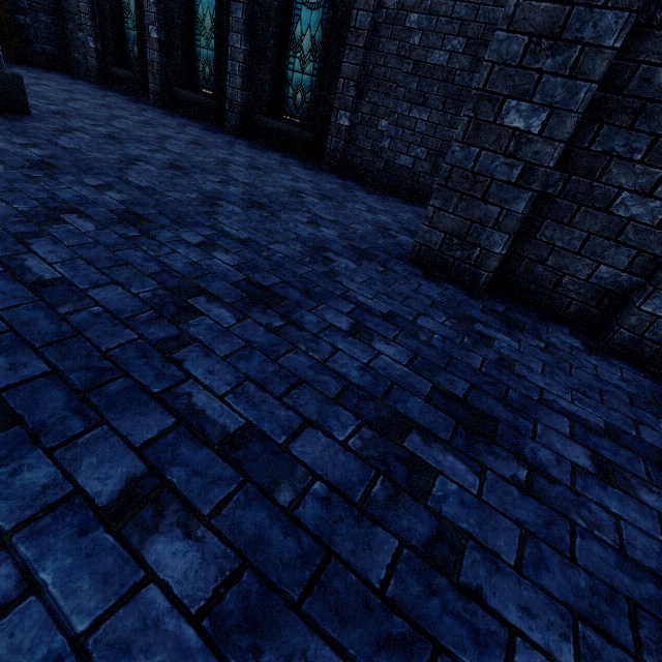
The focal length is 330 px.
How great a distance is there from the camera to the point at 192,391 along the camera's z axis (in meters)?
1.48

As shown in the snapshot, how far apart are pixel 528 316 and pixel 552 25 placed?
217 cm

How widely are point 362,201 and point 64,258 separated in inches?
171

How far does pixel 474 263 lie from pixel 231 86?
765 centimetres

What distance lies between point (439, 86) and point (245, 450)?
6.60m

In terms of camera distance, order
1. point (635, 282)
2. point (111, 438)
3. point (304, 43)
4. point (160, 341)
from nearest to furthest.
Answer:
point (111, 438) < point (160, 341) < point (635, 282) < point (304, 43)

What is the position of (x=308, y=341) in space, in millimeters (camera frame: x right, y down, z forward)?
(-133, 65, 1979)

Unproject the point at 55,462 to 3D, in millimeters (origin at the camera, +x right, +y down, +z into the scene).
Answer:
(-921, 441, 1106)

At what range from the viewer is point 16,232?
222 cm

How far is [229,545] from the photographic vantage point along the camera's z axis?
1.03 meters

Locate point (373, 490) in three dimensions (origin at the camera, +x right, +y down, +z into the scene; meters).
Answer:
(0.17, 0.62, 1.29)

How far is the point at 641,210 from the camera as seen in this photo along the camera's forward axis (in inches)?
104

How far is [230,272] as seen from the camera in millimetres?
2447

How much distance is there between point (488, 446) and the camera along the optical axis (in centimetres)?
163

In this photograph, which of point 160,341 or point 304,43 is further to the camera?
point 304,43

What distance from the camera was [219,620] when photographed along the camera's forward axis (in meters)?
0.88

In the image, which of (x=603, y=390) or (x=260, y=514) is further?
(x=603, y=390)

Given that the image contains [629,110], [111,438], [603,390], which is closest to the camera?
[111,438]

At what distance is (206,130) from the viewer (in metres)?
7.66

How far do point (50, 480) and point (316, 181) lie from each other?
5.76 m

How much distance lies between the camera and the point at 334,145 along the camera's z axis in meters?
6.83

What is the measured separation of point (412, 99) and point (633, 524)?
6.60 metres

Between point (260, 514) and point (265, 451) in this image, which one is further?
point (265, 451)
